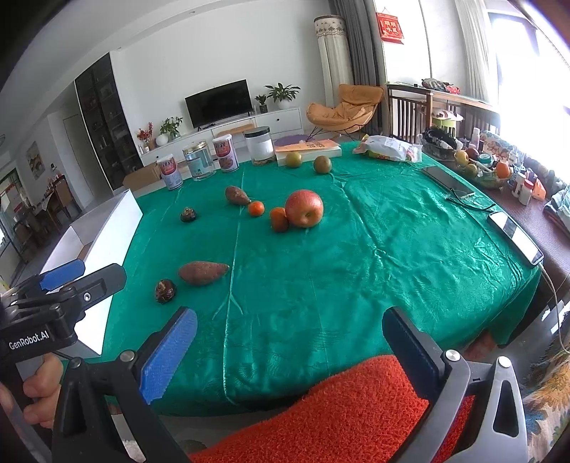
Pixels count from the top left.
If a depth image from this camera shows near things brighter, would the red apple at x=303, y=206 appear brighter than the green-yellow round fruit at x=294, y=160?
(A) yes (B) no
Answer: (A) yes
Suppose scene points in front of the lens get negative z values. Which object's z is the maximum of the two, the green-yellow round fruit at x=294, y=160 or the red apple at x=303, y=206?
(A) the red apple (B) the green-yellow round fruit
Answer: (A) the red apple
